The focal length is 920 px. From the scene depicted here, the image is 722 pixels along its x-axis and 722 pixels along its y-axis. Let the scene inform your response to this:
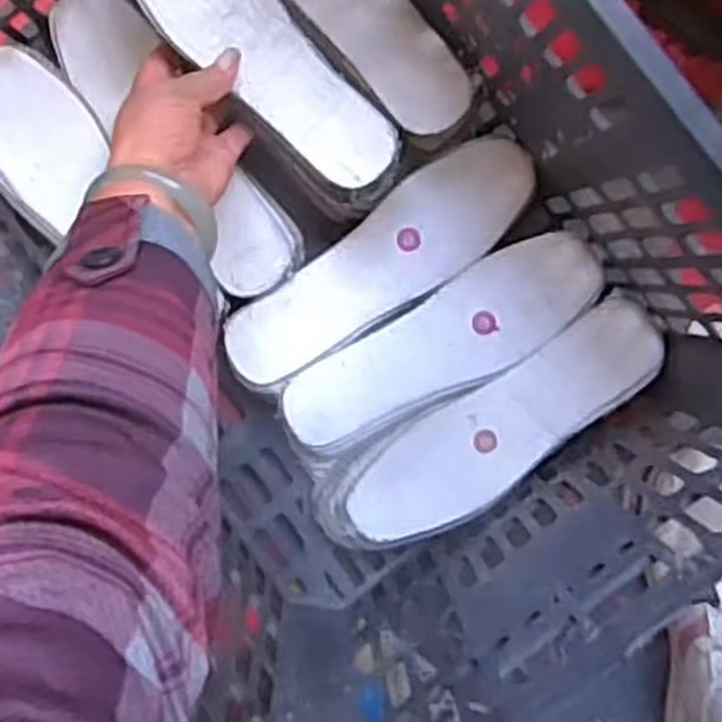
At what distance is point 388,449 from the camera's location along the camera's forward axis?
0.622m

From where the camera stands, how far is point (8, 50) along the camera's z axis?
576 millimetres

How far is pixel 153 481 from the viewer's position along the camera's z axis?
12.83 inches

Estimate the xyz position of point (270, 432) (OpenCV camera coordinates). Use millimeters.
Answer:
(-65, 49, 658)

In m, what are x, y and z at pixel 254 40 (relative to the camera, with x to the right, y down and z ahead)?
(-0.064, -0.195, 0.534)

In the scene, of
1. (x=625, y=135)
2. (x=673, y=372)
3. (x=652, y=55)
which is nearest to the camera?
(x=652, y=55)

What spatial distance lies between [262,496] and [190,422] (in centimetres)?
31.8

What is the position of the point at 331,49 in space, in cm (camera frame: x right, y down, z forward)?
(-1.9, -19.9, 56.5)

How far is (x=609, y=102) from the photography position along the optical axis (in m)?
0.442

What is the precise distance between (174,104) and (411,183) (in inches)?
7.02

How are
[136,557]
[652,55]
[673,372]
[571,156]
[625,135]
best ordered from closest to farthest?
[136,557]
[652,55]
[625,135]
[571,156]
[673,372]

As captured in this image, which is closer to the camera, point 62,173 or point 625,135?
point 625,135

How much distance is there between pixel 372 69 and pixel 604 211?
167mm

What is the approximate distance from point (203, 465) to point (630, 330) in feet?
1.174

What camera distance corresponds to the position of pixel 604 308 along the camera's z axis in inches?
24.34

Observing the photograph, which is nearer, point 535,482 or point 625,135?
point 625,135

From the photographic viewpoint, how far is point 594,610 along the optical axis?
45.6 cm

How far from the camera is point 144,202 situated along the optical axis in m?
0.430

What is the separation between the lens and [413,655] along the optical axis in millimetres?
543

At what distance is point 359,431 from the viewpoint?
0.622 metres

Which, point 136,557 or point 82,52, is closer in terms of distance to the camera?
point 136,557

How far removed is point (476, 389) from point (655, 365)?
0.117 metres

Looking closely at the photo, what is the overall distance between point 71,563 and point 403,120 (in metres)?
0.379
